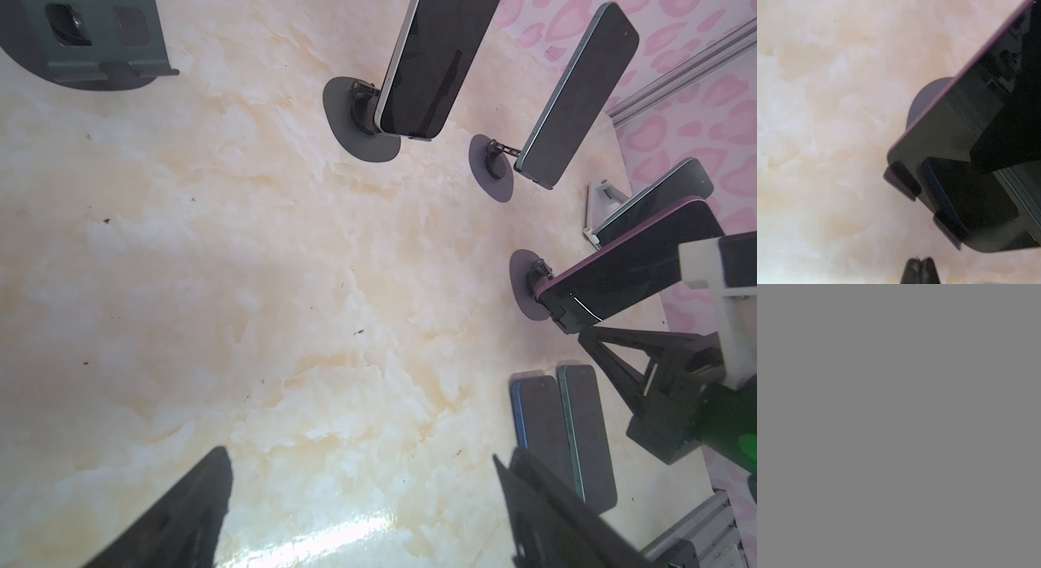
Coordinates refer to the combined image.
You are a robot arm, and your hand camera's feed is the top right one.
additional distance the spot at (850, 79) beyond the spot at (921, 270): 0.076 meters
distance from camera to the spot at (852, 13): 0.166 meters
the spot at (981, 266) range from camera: 0.158 meters
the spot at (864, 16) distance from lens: 0.167 meters
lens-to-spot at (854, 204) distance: 0.154 meters
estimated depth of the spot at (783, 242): 0.147 meters
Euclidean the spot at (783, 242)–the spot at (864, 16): 0.145 meters
